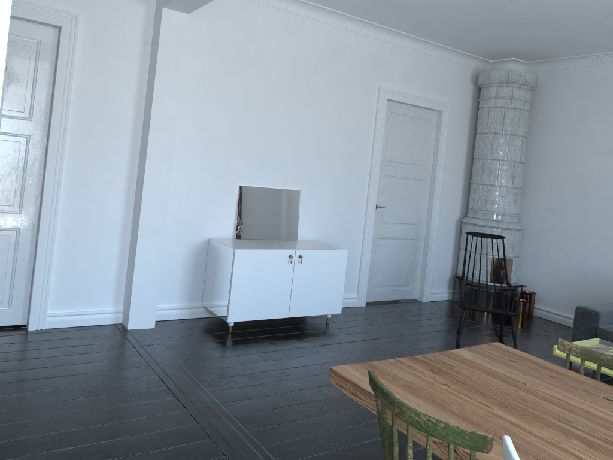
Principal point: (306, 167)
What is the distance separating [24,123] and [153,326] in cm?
192

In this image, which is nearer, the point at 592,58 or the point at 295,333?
the point at 295,333

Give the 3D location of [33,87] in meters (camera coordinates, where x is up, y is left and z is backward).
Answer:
(0.61, 2.10, -4.05)

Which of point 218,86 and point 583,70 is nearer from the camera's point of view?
point 218,86

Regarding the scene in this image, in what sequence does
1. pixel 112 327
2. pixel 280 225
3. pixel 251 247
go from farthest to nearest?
pixel 251 247 > pixel 280 225 > pixel 112 327

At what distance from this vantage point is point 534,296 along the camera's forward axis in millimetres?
6285

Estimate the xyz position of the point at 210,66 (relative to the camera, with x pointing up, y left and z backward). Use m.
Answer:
(0.91, 0.87, -4.78)

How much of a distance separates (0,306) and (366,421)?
285 centimetres

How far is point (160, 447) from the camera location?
262cm

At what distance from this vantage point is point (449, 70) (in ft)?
21.4

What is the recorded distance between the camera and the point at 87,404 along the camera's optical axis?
2981 mm

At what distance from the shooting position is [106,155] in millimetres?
4319

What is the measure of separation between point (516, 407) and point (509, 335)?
3893 mm

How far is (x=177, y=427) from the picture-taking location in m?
2.84

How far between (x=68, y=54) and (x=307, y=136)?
2343 mm

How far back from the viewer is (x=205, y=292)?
4.81 meters

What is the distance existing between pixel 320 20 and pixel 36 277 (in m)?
3.51

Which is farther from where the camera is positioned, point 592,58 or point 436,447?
point 592,58

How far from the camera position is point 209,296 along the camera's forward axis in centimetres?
473

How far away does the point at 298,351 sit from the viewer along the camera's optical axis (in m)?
4.23

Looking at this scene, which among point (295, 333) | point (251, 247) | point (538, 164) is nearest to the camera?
point (295, 333)

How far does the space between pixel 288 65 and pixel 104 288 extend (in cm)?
266

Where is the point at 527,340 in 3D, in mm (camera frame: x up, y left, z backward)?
(-1726, -2198, -5252)
